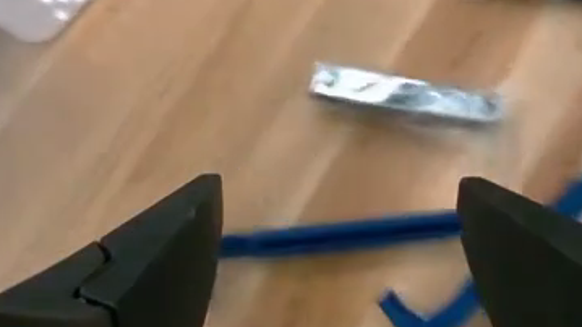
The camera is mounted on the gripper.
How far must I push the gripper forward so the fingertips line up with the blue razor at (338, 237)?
Roughly 8.1 centimeters.
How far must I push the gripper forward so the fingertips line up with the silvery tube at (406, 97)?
Roughly 11.2 centimeters.
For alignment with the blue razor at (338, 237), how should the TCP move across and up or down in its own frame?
0.7 centimeters to the right, 6.0 centimeters down.
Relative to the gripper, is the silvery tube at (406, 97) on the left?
No.
